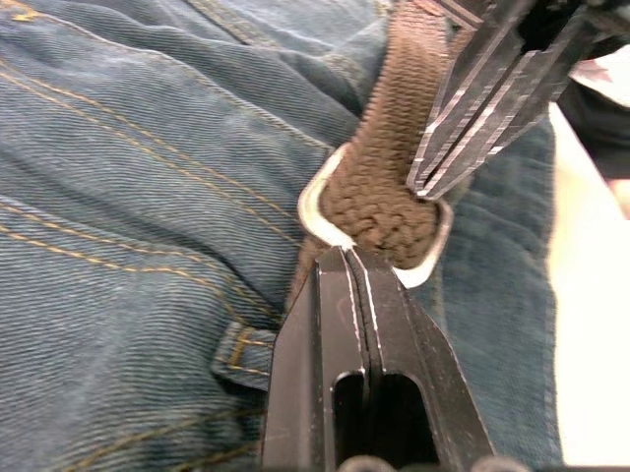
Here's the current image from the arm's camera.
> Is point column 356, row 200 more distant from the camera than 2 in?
Yep.
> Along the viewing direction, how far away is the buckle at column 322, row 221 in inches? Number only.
4.1
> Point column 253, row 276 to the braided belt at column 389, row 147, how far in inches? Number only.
2.4
